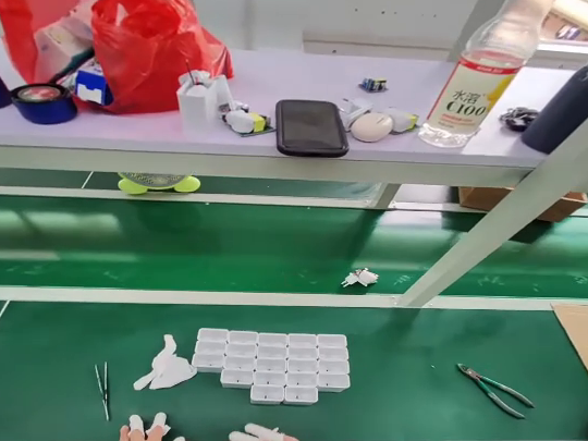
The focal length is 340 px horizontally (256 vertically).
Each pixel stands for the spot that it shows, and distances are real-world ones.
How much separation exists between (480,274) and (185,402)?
834mm

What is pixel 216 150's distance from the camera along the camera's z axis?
0.446 m

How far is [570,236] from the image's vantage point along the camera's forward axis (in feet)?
3.831

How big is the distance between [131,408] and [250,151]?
59.1 cm

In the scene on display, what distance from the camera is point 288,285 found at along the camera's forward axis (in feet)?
2.525

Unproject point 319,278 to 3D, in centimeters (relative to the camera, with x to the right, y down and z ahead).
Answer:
(6.1, 18.9, 81.9)

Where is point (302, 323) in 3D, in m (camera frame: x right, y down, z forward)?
(0.020, 0.298, 0.702)

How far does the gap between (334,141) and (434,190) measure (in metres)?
0.984

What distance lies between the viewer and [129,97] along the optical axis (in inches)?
17.46

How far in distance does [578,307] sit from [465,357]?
37.9cm

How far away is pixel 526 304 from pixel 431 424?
0.463 metres

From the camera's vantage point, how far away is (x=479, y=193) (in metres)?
1.130

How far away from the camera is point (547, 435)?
21.99 inches

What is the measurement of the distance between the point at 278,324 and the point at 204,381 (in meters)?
0.215

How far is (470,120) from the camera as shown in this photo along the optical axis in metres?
0.447

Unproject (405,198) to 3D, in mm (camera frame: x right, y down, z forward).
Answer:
(366, -84, 1228)

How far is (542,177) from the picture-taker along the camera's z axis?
1.571 ft

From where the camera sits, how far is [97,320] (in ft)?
2.086
